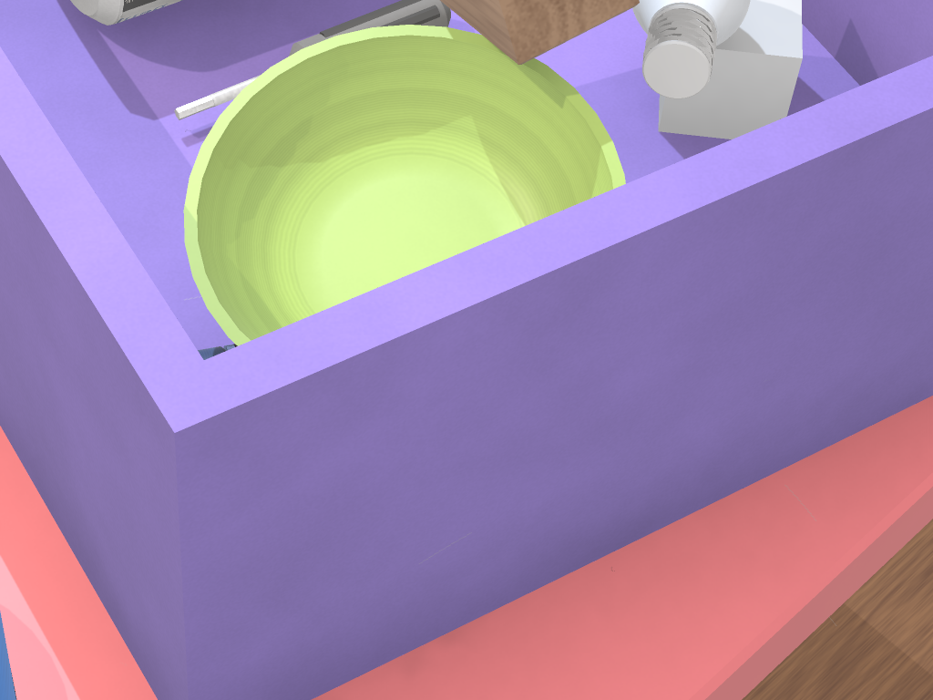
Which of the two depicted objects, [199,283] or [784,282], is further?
[199,283]

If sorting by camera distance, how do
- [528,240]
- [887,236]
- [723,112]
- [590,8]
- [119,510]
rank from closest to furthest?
[528,240] < [119,510] < [887,236] < [590,8] < [723,112]

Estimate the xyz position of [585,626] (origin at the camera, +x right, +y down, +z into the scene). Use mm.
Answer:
(27, 62, 503)

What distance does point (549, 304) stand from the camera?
1.363 ft

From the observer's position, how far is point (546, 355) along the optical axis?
0.429 meters

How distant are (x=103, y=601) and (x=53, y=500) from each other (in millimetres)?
26

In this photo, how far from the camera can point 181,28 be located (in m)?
0.601

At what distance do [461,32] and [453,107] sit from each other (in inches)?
0.72

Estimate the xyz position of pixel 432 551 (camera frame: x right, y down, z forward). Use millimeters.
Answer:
(-7, 42, 464)

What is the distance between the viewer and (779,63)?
0.568 metres

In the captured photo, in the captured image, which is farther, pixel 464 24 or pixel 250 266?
pixel 464 24

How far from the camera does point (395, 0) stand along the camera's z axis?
0.614 m

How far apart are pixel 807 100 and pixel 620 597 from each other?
6.50 inches

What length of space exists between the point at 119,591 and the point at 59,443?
0.034 m

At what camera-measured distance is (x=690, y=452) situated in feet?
1.629

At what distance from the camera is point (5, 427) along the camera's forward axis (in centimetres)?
51.8

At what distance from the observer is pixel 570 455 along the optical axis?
466 mm
